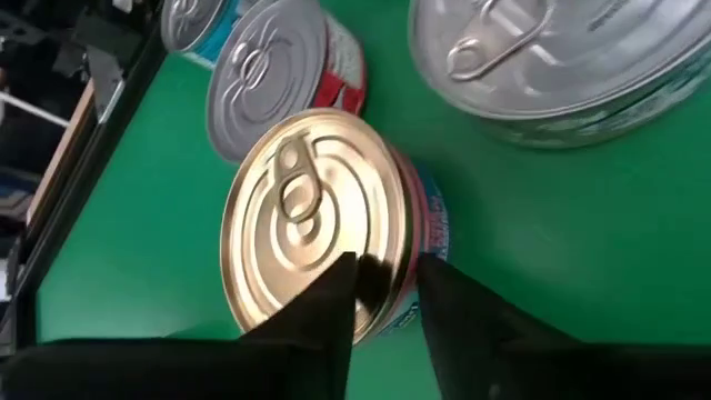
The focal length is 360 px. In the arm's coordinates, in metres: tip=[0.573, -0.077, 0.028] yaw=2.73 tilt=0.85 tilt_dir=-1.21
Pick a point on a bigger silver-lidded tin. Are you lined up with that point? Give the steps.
Bigger silver-lidded tin: at (557, 50)
Spot straight below the gripper: (391, 265)
Offset right in the picture ≈ 0.051 m
Offset up in the picture ≈ 0.053 m
Picture right, in the arm's axes = (cos(yaw), sin(yaw)) = (cos(2.73), sin(2.73)) = (-0.916, 0.400)
Picture up, in the arm's axes = (-sin(yaw), cos(yaw)) = (-0.400, -0.916)
Move = offset right · picture right + offset up · picture up = 0.051 · (-0.916, 0.400) + 0.053 · (-0.400, -0.916) = (-0.068, -0.028) m
New position = tip + move = (0.573, -0.077) + (-0.068, -0.028) = (0.505, -0.105) m
Distance to move = √((-0.068)² + (-0.028)²) = 0.074 m
Lined up (within 0.02 m)? 0.074 ≥ 0.02, so no
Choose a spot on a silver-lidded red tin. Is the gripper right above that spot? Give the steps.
Silver-lidded red tin: at (278, 67)
Spot straight below the gripper: (391, 265)
Offset right in the picture ≈ -0.056 m
Offset up in the picture ≈ 0.088 m
Picture right, in the arm's axes = (cos(yaw), sin(yaw)) = (cos(2.73), sin(2.73)) = (-0.916, 0.400)
Picture up, in the arm's axes = (-sin(yaw), cos(yaw)) = (-0.400, -0.916)
Move = offset right · picture right + offset up · picture up = -0.056 · (-0.916, 0.400) + 0.088 · (-0.400, -0.916) = (0.016, -0.103) m
New position = tip + move = (0.573, -0.077) + (0.016, -0.103) = (0.589, -0.180) m
Distance to move = √(0.016² + (-0.103)²) = 0.104 m
Lined up (within 0.02 m)? 0.104 ≥ 0.02, so no
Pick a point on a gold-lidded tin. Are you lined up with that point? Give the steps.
Gold-lidded tin: at (317, 222)
Spot straight below the gripper: (391, 265)
Offset right in the picture ≈ -0.019 m
Offset up in the picture ≈ 0.013 m
Picture right, in the arm's axes = (cos(yaw), sin(yaw)) = (cos(2.73), sin(2.73)) = (-0.916, 0.400)
Picture up, in the arm's axes = (-sin(yaw), cos(yaw)) = (-0.400, -0.916)
Move = offset right · picture right + offset up · picture up = -0.019 · (-0.916, 0.400) + 0.013 · (-0.400, -0.916) = (0.012, -0.020) m
New position = tip + move = (0.573, -0.077) + (0.012, -0.020) = (0.585, -0.097) m
Distance to move = √(0.012² + (-0.020)²) = 0.023 m
Lined up (within 0.02 m)? 0.023 ≥ 0.02, so no
